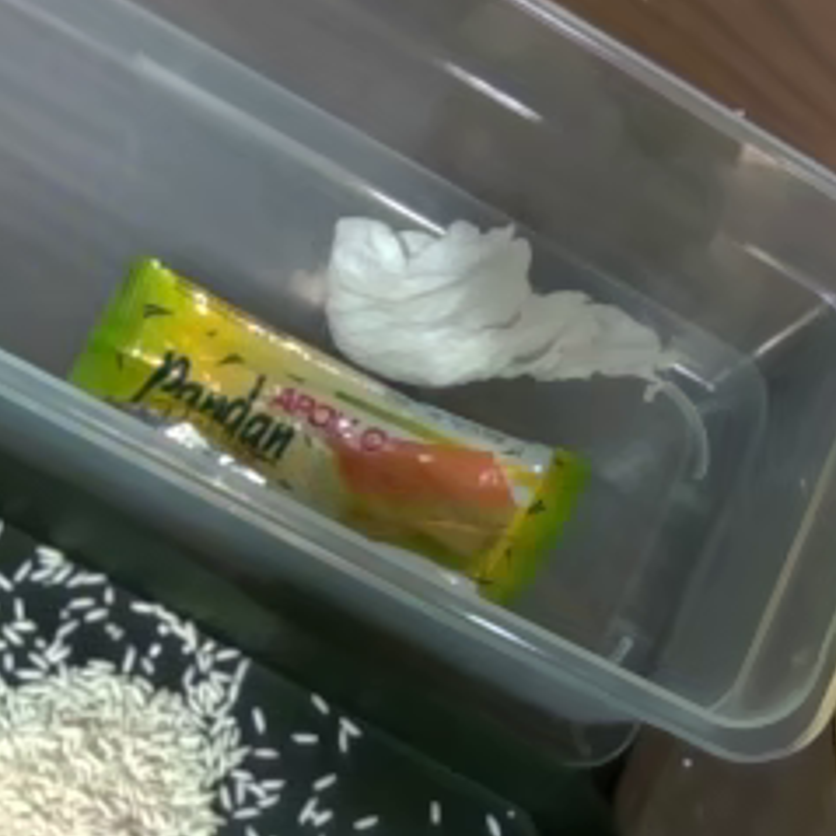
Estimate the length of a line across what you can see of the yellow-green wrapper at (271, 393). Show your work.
Real size ≈ 13.3 cm
Edges: (108, 310), (554, 537)
Apparent size = sqrt((554 - 108)^2 + (537 - 310)^2) = 500 px
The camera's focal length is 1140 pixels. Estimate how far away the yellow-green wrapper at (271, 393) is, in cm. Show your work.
Depth = focal length * real size / apparent size = 1140 * 13.3 / 500 = 30.3 cm
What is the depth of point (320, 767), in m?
0.306
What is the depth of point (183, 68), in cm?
33.2
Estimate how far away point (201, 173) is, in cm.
33.0
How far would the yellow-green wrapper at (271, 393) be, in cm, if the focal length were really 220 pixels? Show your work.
Depth = focal length * real size / apparent size = 220 * 13.3 / 500 = 5.9 cm
